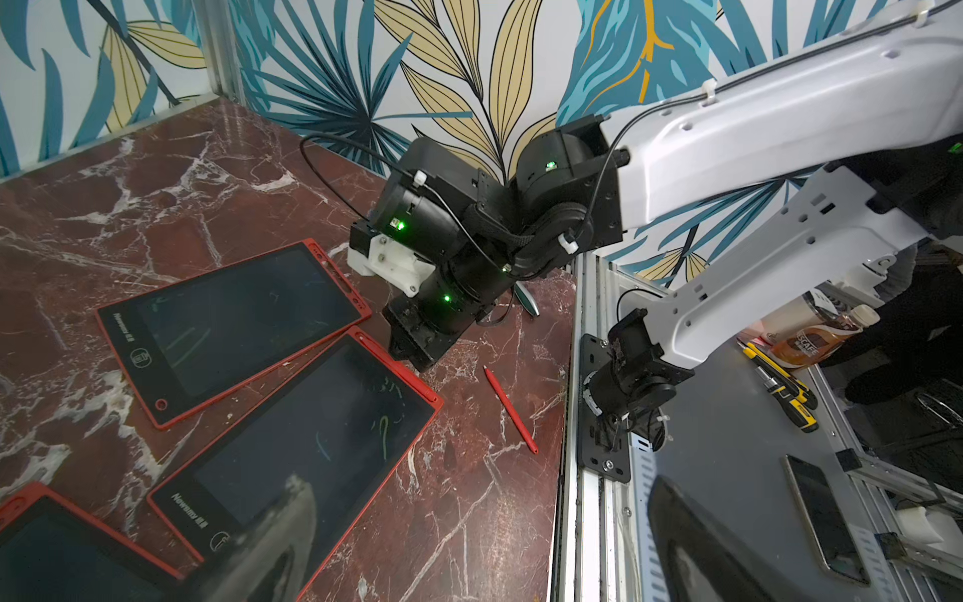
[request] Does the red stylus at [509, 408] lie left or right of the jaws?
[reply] Right
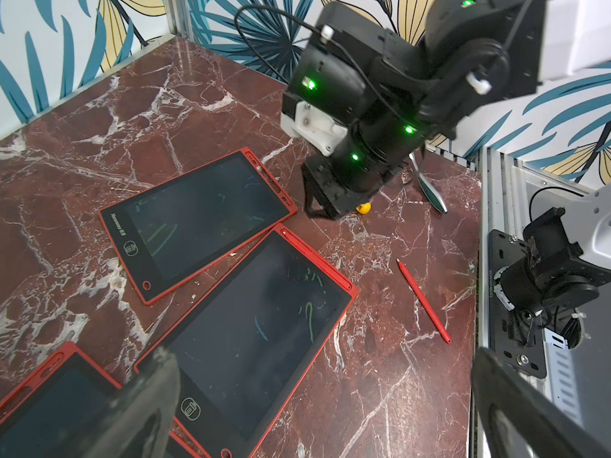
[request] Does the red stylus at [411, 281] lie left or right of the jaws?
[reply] Right
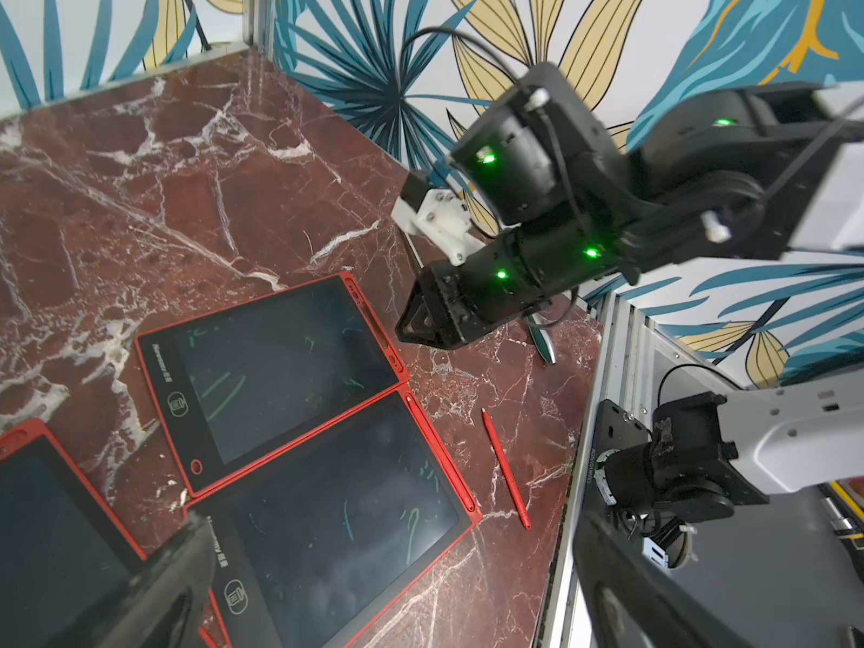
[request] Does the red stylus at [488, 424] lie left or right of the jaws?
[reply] Right
